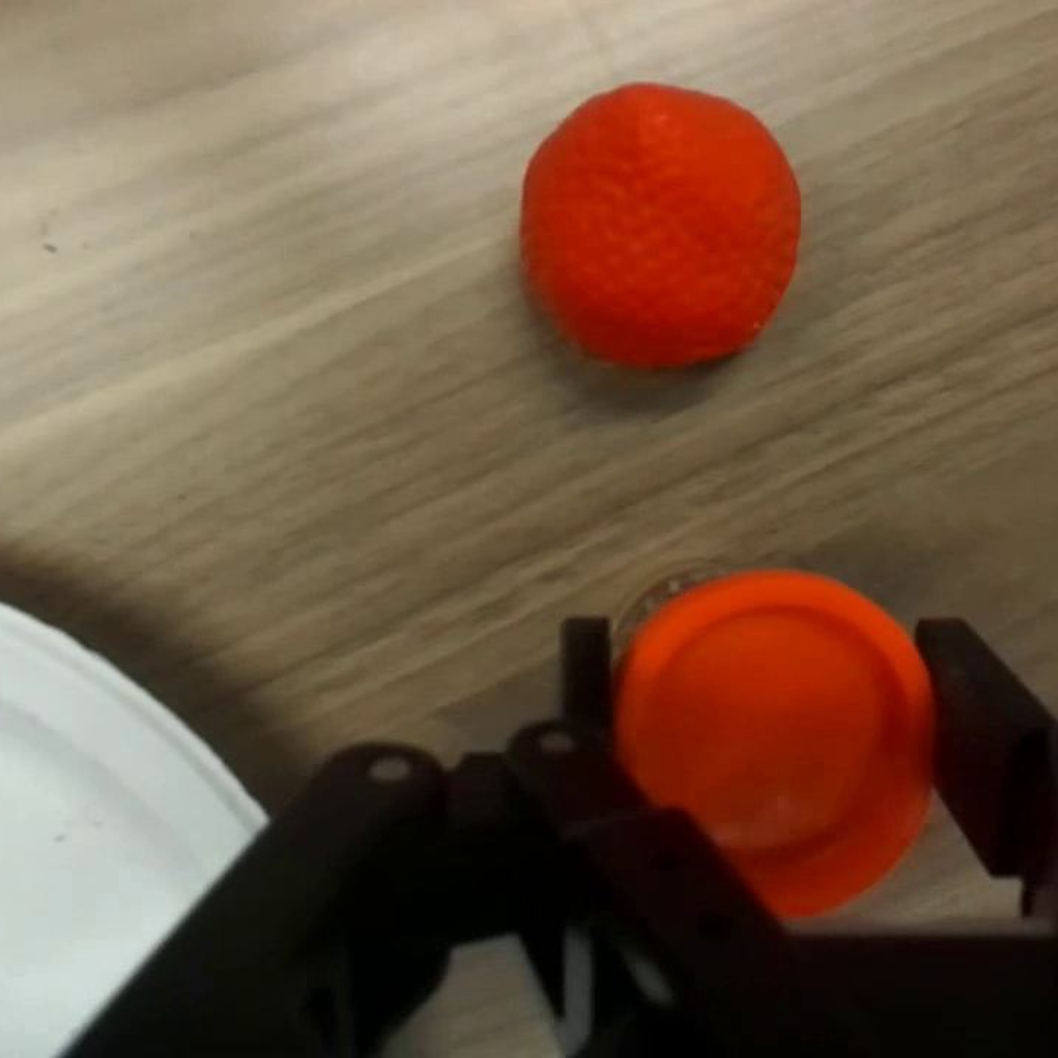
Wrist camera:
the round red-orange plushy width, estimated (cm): 4.3
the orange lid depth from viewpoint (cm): 15.6
